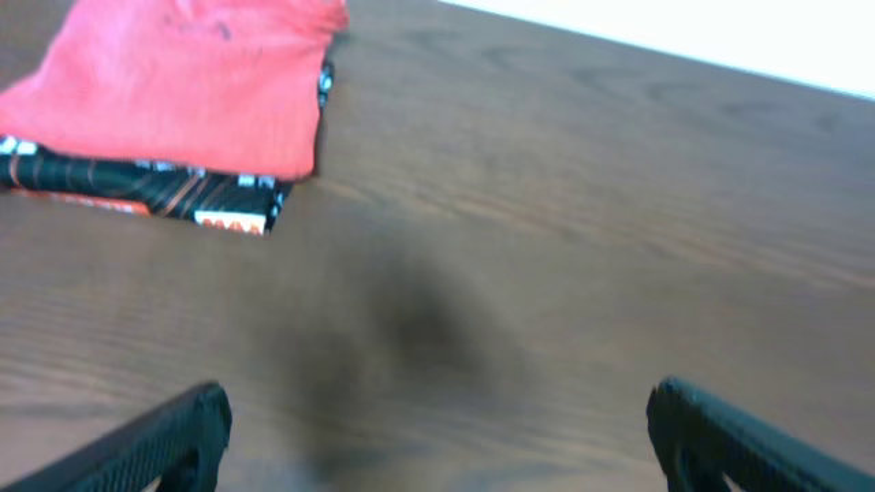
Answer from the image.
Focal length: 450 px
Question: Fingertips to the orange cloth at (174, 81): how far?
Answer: 33.1 centimetres

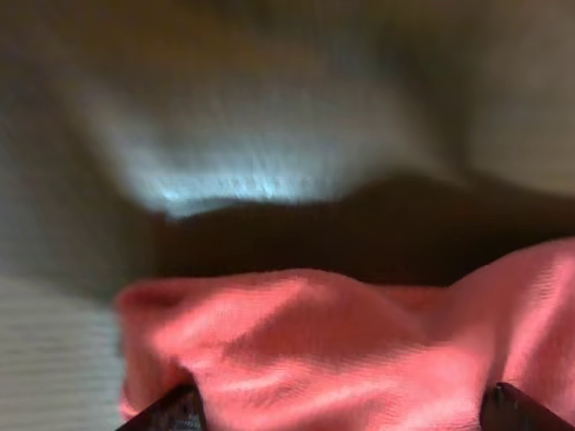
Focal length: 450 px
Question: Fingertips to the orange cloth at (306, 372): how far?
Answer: 1.2 centimetres

